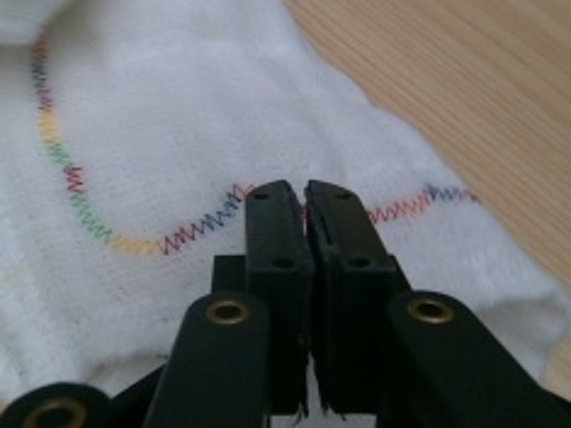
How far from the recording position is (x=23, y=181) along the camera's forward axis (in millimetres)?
133

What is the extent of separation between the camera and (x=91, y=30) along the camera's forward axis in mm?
159

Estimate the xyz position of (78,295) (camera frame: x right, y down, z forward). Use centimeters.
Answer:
(-4.6, 1.8, 11.6)

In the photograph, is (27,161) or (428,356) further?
(27,161)

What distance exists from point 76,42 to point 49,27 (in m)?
0.010

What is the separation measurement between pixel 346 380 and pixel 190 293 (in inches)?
1.96

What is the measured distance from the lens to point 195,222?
0.128 meters

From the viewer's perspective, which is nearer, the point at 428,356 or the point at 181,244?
the point at 428,356

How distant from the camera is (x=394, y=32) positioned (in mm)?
195

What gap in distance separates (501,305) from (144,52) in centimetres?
12.3

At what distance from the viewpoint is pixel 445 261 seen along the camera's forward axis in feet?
0.445

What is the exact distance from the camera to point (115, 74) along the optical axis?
0.155 m

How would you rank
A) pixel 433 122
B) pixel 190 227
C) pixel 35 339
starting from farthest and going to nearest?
pixel 433 122 > pixel 190 227 > pixel 35 339

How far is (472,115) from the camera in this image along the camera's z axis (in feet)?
0.607

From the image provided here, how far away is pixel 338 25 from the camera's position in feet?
0.627

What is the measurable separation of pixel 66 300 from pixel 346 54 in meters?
0.125

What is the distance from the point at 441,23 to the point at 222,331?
0.174m

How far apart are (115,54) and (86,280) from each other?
7.6 centimetres

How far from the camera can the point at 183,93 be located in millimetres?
150

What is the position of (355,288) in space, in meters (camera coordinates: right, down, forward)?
(0.010, 0.011, 0.078)

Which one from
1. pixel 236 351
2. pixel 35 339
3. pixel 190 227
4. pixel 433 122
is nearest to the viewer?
pixel 236 351

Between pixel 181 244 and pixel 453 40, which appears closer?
pixel 181 244

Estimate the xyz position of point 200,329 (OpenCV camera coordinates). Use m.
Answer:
(-0.011, 0.014, 0.066)
